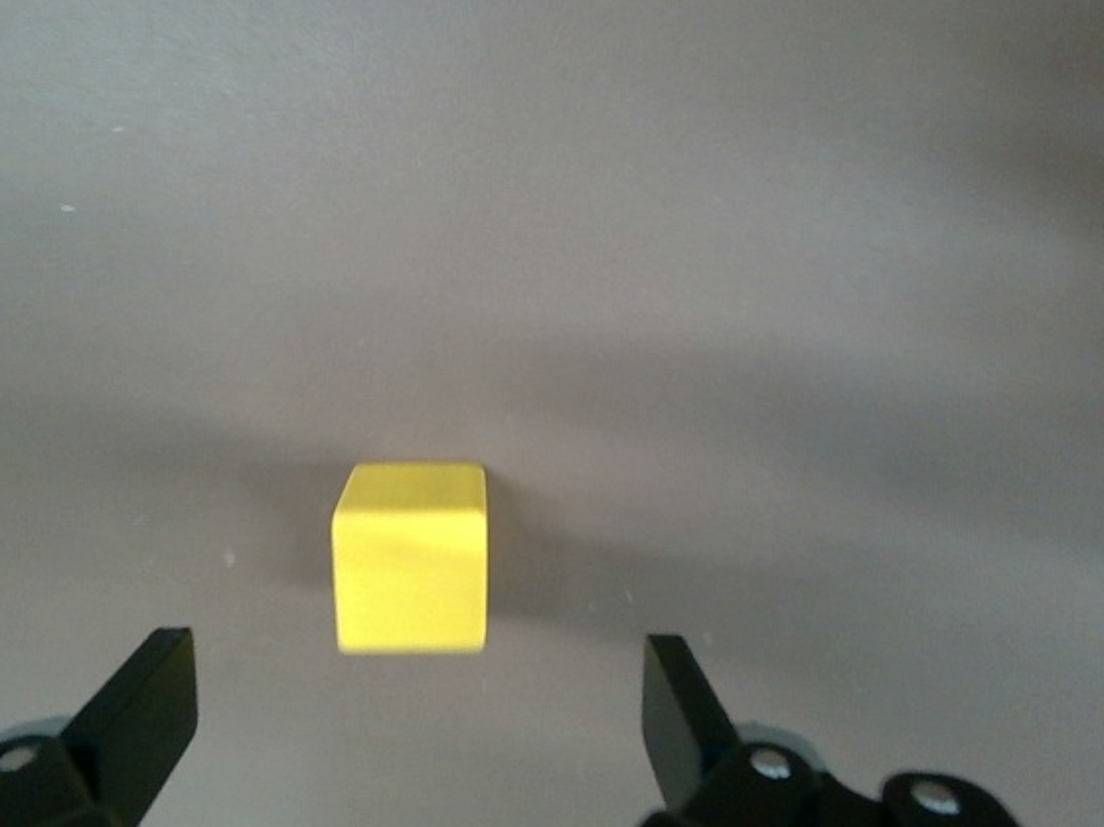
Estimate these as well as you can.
[request] How much jaw opening does the yellow block require?
[reply] about 48mm
[request] What's the camera depth reading for the yellow block?
[reply] about 241mm
